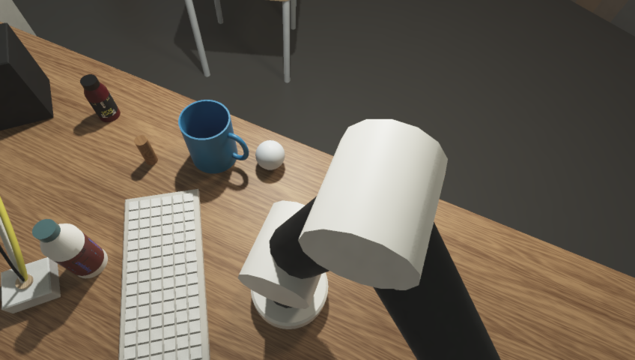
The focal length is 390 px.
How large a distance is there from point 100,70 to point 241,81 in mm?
1004

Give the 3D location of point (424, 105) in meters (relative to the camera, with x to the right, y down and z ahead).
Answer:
(0.503, -0.351, 1.836)

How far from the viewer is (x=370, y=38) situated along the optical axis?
6.722ft

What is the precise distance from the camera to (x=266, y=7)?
2.125 meters

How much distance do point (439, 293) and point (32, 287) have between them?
0.616 metres

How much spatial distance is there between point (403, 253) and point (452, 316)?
0.108m

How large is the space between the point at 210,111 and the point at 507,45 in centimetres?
191.3

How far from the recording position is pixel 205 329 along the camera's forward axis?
603 mm

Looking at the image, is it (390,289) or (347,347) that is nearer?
(390,289)

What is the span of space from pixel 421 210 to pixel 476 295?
1.551 ft

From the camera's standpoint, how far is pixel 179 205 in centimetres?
70.2

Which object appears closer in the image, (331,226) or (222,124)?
(331,226)

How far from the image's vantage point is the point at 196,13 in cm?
207.1

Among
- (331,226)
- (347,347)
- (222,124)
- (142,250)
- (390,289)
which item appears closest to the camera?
(331,226)

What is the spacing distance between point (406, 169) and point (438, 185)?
0.037 meters

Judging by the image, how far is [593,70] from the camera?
2026 mm

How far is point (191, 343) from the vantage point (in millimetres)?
589

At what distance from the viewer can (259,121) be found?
68.24 inches

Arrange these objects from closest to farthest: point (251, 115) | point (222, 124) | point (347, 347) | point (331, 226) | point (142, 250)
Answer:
point (331, 226) → point (347, 347) → point (142, 250) → point (222, 124) → point (251, 115)

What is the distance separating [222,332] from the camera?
61.5cm

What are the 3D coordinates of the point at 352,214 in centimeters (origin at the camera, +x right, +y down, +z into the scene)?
(2.3, 2.3, 26.3)

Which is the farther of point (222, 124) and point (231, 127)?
point (222, 124)

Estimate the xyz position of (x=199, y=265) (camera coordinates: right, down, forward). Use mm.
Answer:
(-197, 144, 652)
